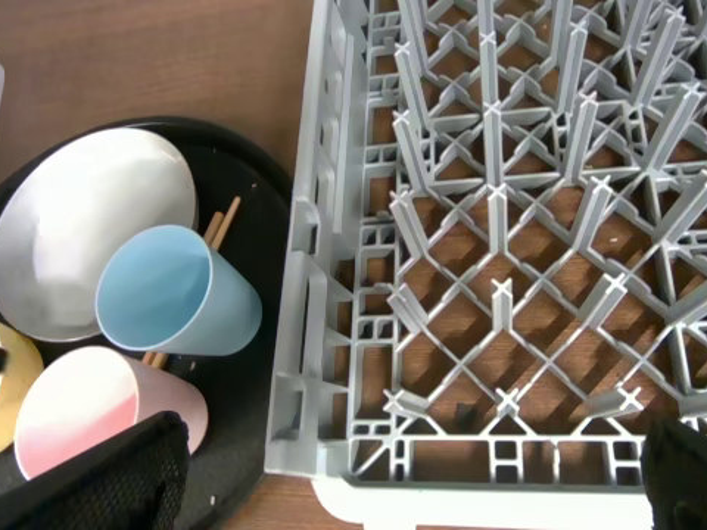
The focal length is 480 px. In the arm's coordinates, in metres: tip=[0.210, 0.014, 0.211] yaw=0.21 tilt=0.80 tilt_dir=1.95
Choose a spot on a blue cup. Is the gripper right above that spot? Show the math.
Blue cup: at (178, 306)
Going straight down, the gripper lands at: (471, 442)
Gap right in the picture ~ -0.195 m
Gap up in the picture ~ 0.084 m
Picture right, in the arm's axes = (cos(yaw), sin(yaw)) = (cos(0.21), sin(0.21)) = (0.978, 0.208)
Picture up, in the arm's axes = (-sin(yaw), cos(yaw)) = (-0.208, 0.978)
Move = gap right * picture right + gap up * picture up = -0.195 * (0.978, 0.208) + 0.084 * (-0.208, 0.978) = (-0.208, 0.042) m
New position = tip + move = (0.210, 0.014) + (-0.208, 0.042) = (0.002, 0.056) m
Length of the move = sqrt((-0.208)**2 + 0.042**2) = 0.212 m
Lined up (within 0.02 m)? 0.212 >= 0.02, so no
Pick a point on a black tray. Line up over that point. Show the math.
Black tray: at (234, 170)
Going straight down, the gripper lands at: (471, 442)
Gap right in the picture ~ -0.191 m
Gap up in the picture ~ 0.212 m
Picture right, in the arm's axes = (cos(yaw), sin(yaw)) = (cos(0.21), sin(0.21)) = (0.978, 0.208)
Picture up, in the arm's axes = (-sin(yaw), cos(yaw)) = (-0.208, 0.978)
Move = gap right * picture right + gap up * picture up = -0.191 * (0.978, 0.208) + 0.212 * (-0.208, 0.978) = (-0.231, 0.168) m
New position = tip + move = (0.210, 0.014) + (-0.231, 0.168) = (-0.021, 0.182) m
Length of the move = sqrt((-0.231)**2 + 0.168**2) = 0.286 m
Already lined up (within 0.02 m)? 0.286 >= 0.02, so no
